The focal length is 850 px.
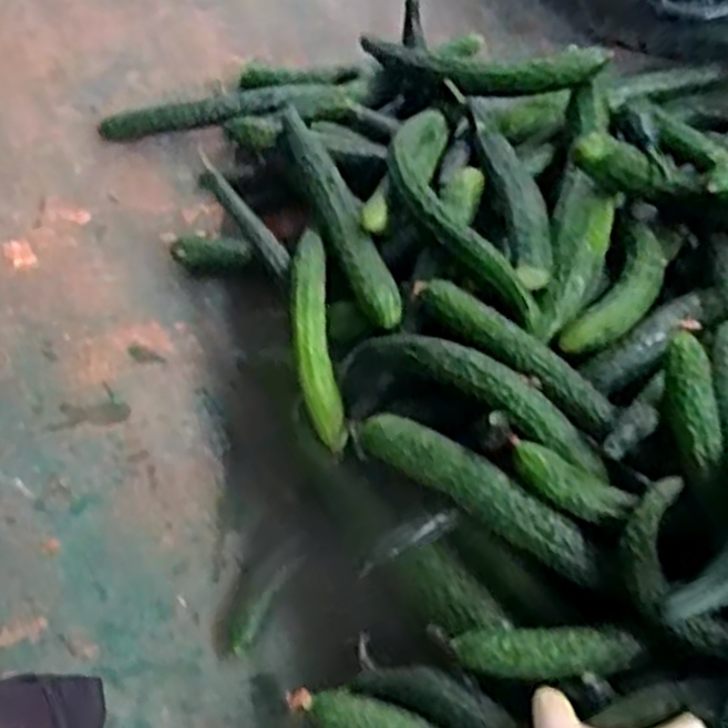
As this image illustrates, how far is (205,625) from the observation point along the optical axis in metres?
0.720

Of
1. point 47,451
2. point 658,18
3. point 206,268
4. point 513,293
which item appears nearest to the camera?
point 513,293

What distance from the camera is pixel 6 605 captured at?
697mm

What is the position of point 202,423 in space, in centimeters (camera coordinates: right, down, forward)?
(-15.5, 5.7, 79.8)

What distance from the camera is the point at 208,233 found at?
0.867m

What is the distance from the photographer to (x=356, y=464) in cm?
71.0

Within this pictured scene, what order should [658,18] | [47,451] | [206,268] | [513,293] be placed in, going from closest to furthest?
[513,293], [47,451], [206,268], [658,18]

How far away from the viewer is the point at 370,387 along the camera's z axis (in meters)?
0.691

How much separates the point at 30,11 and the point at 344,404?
66.5 cm

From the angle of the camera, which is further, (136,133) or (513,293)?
(136,133)

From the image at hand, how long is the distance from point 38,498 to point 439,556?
0.364 m

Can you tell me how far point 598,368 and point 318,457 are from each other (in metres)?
0.235

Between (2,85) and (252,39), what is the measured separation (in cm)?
29.7

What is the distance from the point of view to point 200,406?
80.7cm

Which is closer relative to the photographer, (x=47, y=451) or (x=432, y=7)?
(x=47, y=451)

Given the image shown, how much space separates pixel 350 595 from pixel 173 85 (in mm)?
621

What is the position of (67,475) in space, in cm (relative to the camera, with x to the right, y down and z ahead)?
(-27.3, 10.3, 75.3)

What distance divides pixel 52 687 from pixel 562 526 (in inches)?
13.92

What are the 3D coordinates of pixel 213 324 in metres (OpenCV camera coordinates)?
(-0.153, -0.040, 0.849)

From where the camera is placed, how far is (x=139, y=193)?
35.23 inches

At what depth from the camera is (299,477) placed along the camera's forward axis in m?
0.767

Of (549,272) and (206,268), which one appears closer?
(549,272)

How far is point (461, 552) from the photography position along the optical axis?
0.669 meters
